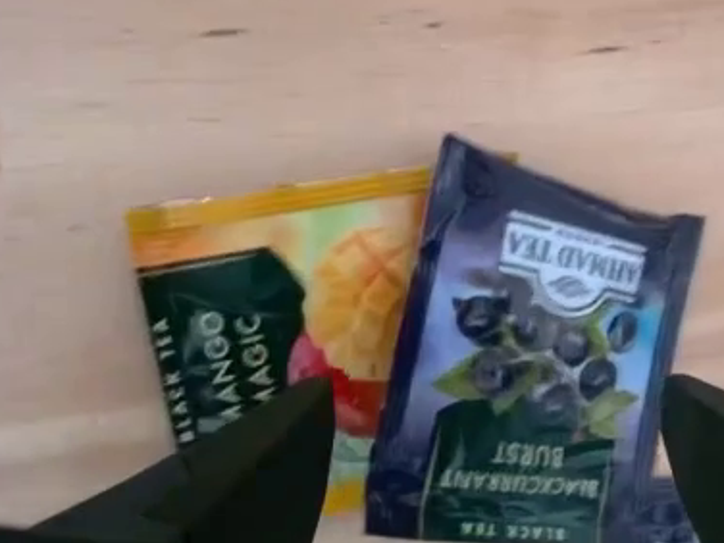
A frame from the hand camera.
Prompt: If the gripper's fingertips can travel only 0.9 cm, is the dark blue packet near (526, 362) out of reach? Write 1 for yes and 0 for no.
Response: 1

Prompt: I need the dark blue packet near (526, 362) at the yellow-orange packet near (239, 351). Do I move it left or right in the picture?
Response: left

